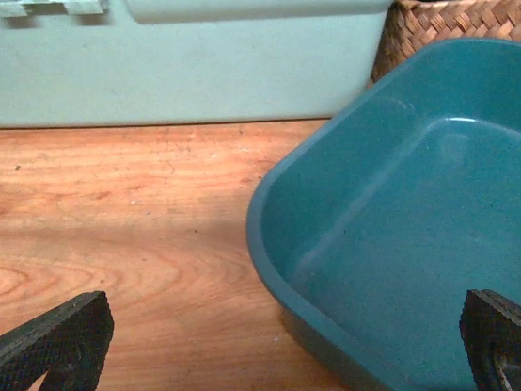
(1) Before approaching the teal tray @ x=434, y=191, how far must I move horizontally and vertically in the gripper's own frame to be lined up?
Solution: right 9.4 cm; down 3.6 cm
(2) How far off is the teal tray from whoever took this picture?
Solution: about 23.3 cm
